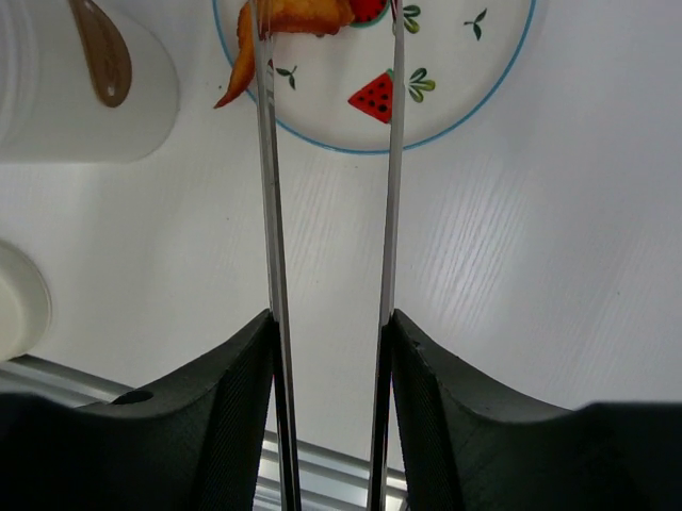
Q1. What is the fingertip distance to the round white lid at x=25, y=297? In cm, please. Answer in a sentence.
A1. That's about 31.7 cm.

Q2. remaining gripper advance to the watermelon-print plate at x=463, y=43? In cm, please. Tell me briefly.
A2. Around 20.6 cm forward.

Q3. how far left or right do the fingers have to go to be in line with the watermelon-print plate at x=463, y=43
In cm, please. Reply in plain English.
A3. Roughly 8.5 cm to the right for the watermelon-print plate at x=463, y=43.

